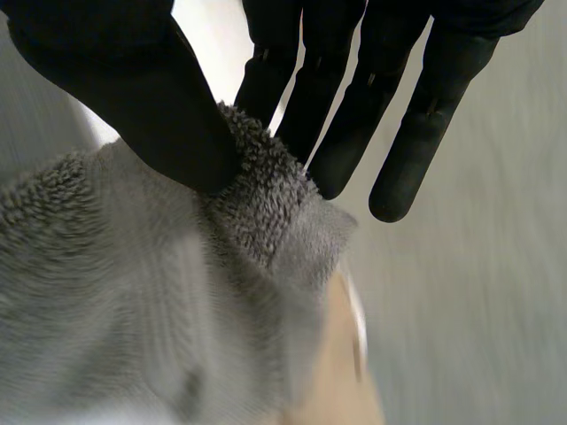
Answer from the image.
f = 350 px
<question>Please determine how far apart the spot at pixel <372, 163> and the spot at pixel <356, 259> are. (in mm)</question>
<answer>I'd say 183 mm.</answer>
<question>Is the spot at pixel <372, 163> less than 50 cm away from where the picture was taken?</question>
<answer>no</answer>
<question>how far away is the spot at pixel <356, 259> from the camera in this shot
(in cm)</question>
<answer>The depth is 66.2 cm.</answer>
